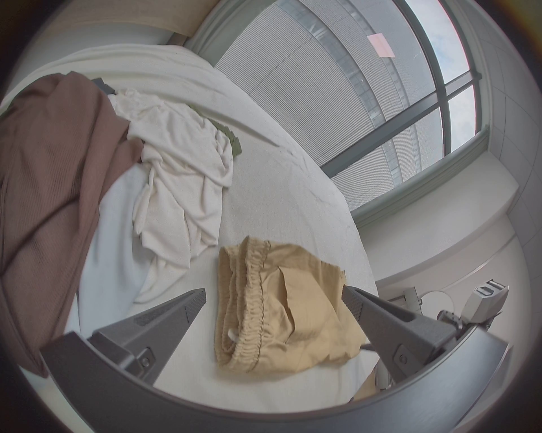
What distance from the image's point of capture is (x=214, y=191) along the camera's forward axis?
7.91 inches

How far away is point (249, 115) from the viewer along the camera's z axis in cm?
54.2

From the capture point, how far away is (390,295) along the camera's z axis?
160.1 centimetres

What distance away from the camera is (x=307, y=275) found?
11.29 inches

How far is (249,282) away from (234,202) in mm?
152

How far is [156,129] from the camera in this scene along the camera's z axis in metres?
0.144

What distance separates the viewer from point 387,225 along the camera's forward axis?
1.609 metres

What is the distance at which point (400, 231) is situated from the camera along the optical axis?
147.3cm

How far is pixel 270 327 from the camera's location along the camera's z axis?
14.1 centimetres

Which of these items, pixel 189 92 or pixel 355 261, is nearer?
pixel 189 92

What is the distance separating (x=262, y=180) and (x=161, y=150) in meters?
0.255

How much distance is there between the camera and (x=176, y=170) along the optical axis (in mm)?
151

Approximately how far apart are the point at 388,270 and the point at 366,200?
936mm

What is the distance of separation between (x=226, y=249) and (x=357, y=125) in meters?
1.518

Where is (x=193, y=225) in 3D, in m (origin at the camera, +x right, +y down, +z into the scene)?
(-0.090, 0.011, 0.159)

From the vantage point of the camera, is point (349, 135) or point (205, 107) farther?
point (349, 135)

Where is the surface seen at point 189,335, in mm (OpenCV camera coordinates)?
(-86, 127, 115)

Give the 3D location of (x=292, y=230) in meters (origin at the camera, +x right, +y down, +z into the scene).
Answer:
(0.054, 0.033, 0.361)

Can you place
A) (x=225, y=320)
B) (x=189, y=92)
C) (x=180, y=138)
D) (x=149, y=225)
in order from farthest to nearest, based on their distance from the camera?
(x=189, y=92) → (x=180, y=138) → (x=225, y=320) → (x=149, y=225)

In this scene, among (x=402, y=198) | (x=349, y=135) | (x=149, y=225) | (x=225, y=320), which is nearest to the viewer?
(x=149, y=225)

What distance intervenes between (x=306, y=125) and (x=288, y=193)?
0.992 m

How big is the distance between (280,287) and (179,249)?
14.2cm

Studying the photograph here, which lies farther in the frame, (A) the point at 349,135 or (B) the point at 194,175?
(A) the point at 349,135
